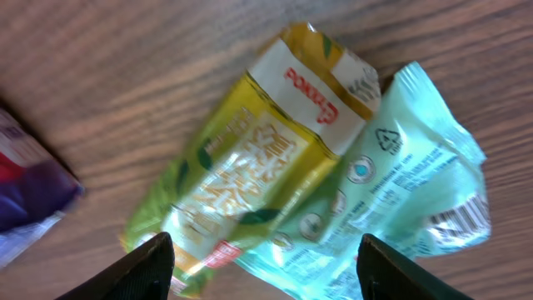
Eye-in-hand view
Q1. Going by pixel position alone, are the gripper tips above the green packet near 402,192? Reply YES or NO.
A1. NO.

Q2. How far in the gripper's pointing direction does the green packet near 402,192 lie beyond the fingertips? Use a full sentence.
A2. The forward offset of the green packet near 402,192 from the gripper's fingertips along the approach axis is 2.6 cm.

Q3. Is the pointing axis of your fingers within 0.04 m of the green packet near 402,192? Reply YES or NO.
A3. NO.

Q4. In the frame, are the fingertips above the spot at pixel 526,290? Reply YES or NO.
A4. YES.

